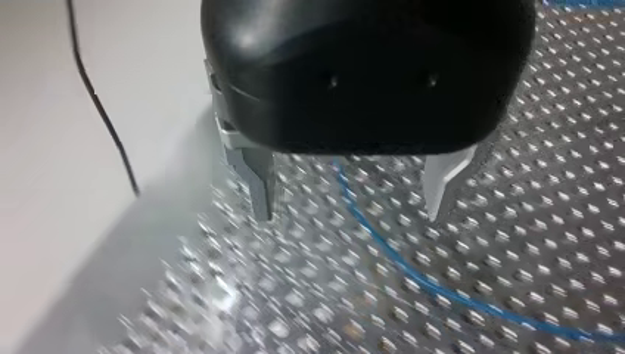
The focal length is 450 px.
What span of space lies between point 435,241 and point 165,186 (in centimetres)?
19.2

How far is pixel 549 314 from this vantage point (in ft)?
0.893

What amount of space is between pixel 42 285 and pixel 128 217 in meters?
0.066

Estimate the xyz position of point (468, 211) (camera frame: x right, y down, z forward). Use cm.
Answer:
(10.3, 1.4, 30.8)

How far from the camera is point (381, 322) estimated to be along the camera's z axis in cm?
27.1

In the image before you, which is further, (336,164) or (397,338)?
(336,164)

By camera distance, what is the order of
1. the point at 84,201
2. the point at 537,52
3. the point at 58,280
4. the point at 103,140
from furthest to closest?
the point at 537,52 → the point at 103,140 → the point at 84,201 → the point at 58,280

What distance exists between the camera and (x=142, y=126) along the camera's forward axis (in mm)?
353

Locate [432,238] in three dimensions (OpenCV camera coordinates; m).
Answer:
(0.077, 0.032, 0.301)

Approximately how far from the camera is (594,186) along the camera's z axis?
31.9 centimetres

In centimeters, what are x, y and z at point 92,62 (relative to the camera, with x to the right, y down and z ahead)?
(-19.4, -11.0, 38.7)

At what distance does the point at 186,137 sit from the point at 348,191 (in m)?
0.131

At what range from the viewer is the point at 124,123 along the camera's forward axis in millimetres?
354

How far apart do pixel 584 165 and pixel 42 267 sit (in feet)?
1.247

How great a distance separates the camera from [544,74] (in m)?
0.370

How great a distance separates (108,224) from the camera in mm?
307

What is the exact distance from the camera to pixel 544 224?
0.302 m

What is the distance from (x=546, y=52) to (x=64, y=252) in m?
0.405

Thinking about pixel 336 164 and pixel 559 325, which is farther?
pixel 336 164

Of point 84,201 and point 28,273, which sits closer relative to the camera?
point 28,273

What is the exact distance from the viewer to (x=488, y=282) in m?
0.283

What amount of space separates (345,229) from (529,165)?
0.473 ft

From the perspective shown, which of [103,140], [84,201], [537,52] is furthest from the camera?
[537,52]
